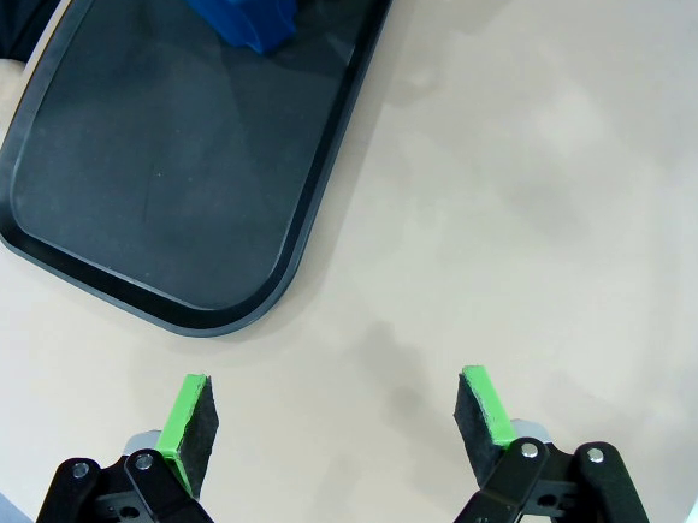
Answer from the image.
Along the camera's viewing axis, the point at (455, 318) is 22 cm out.
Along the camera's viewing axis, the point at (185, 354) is 24 cm out.
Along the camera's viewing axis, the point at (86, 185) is 26 cm out.
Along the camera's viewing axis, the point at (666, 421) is 20 cm out.
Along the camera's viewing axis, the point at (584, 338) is 21 cm out.
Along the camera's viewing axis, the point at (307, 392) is 23 cm out.
